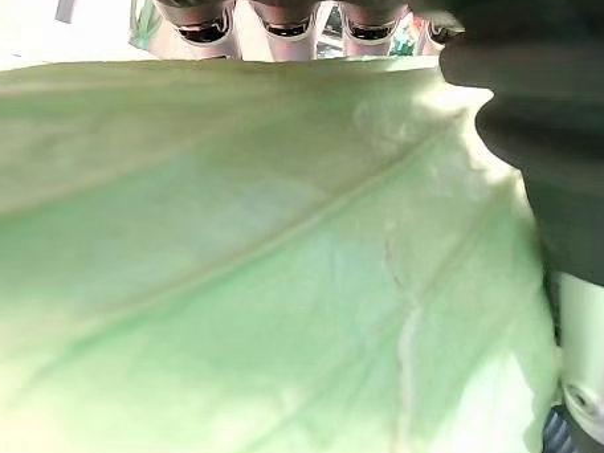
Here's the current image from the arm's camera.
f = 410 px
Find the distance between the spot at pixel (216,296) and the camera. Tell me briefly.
7.6cm or so.
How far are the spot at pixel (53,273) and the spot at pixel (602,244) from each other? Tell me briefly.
Looks like 9.0cm.
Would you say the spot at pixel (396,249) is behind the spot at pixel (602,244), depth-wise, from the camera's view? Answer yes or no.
yes
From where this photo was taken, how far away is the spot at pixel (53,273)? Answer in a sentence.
The spot at pixel (53,273) sits about 7.0cm away.
